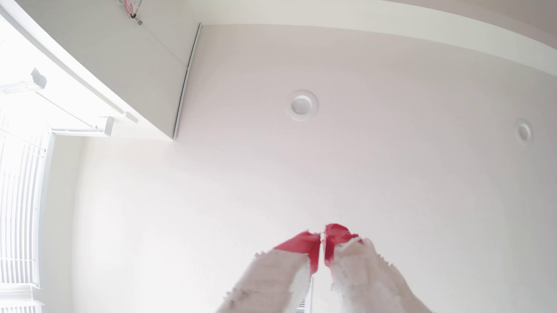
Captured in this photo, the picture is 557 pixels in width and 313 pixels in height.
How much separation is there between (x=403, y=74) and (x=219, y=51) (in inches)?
36.93

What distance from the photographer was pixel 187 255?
1.62m

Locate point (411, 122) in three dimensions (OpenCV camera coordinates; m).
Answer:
(0.550, -0.191, 1.571)

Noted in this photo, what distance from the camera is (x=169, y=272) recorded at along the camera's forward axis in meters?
1.63

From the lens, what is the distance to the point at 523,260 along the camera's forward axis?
1388 mm

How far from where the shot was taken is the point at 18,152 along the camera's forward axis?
1.32 m

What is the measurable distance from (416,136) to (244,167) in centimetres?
80.5

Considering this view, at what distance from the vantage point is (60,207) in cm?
168.8

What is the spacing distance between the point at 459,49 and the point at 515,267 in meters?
1.18

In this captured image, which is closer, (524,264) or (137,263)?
(524,264)

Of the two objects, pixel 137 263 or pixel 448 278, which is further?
pixel 137 263

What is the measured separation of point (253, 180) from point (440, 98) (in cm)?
97.7

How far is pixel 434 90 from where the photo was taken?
1581 millimetres

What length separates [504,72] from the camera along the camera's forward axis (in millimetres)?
1552

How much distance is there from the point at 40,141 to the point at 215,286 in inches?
49.80

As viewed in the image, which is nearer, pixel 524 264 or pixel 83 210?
pixel 524 264

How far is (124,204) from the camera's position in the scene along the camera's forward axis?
5.630 ft

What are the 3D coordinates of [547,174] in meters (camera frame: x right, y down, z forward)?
(1.375, 0.056, 1.436)

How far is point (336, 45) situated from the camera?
1674 mm

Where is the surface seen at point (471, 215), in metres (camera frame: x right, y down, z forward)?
(0.838, 0.245, 1.470)

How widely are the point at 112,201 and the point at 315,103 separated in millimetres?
1201
